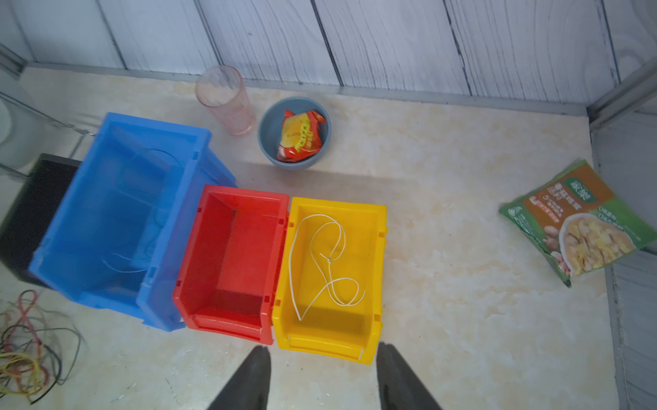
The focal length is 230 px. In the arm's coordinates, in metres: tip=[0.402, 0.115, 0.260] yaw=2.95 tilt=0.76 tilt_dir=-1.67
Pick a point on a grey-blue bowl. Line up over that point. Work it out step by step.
Grey-blue bowl: at (299, 104)
Going straight down, the gripper lands at: (340, 308)
Gap right in the picture ~ -0.063 m
Gap up in the picture ~ 0.297 m
Picture right, in the arm's axes = (cos(yaw), sin(yaw)) = (cos(2.95), sin(2.95)) = (-0.982, 0.190)
Picture up, in the arm's axes = (-sin(yaw), cos(yaw)) = (-0.190, -0.982)
Move = gap right * picture right + gap up * picture up = -0.063 * (-0.982, 0.190) + 0.297 * (-0.190, -0.982) = (0.005, -0.304) m
New position = tip + move = (0.402, 0.115) + (0.005, -0.304) = (0.407, -0.189) m
Distance to move = sqrt(0.005**2 + (-0.304)**2) = 0.304 m
Already lined up (within 0.02 m)? 0.304 >= 0.02, so no
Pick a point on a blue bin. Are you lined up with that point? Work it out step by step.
Blue bin: at (110, 252)
Going straight down, the gripper lands at: (340, 308)
Gap right in the picture ~ -0.327 m
Gap up in the picture ~ 0.068 m
Picture right, in the arm's axes = (cos(yaw), sin(yaw)) = (cos(2.95), sin(2.95)) = (-0.982, 0.190)
Picture up, in the arm's axes = (-sin(yaw), cos(yaw)) = (-0.190, -0.982)
Move = gap right * picture right + gap up * picture up = -0.327 * (-0.982, 0.190) + 0.068 * (-0.190, -0.982) = (0.308, -0.129) m
New position = tip + move = (0.402, 0.115) + (0.308, -0.129) = (0.710, -0.014) m
Distance to move = sqrt(0.308**2 + (-0.129)**2) = 0.334 m
Lined up (within 0.02 m)? 0.334 >= 0.02, so no
